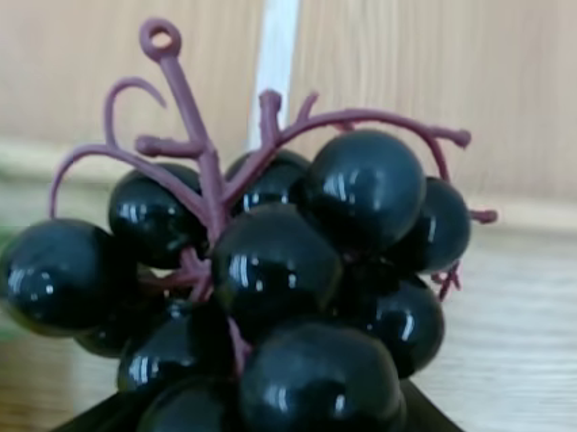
the surface at 569,137 distance from viewpoint = 7.2 inches
deeper object, the surface at 71,119 vs the surface at 557,318 = The surface at 71,119
Euclidean distance the surface at 394,50 to the surface at 50,58 = 4.8 inches
the surface at 394,50 depth (from camera) = 7.6 inches
viewer distance to the surface at 50,58 = 7.8 inches
front-most of the surface at 504,119, the surface at 497,209 = The surface at 497,209
point-to-point distance the surface at 497,209–the surface at 569,137 = 2.1 inches
Euclidean the surface at 557,318–the surface at 504,119 = 2.9 inches
